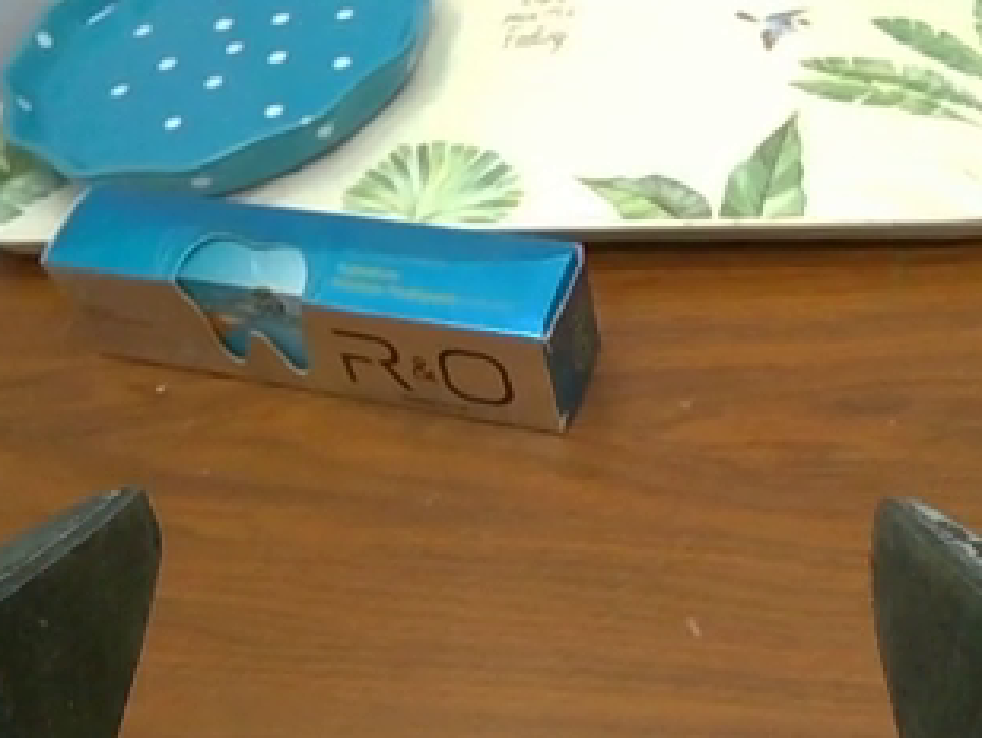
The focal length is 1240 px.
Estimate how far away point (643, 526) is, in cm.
37.3
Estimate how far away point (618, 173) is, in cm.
46.9
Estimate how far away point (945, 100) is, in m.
0.470
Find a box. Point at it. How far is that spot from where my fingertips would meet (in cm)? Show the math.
Where the fingertips would meet: pixel (507, 533), depth: about 14.8 cm
Box: pixel (452, 319), depth: about 37.6 cm
Forward = object depth - fingertip depth = 37.6 - 14.8 = 22.8 cm
Right of the fingertips: about -2.9 cm
Down from the fingertips: about -2.7 cm
Distance = sqrt(forward^2 + right^2 + down^2) = sqrt(22.8^2 + (-2.9)^2 + (-2.7)^2) = 23.1 cm
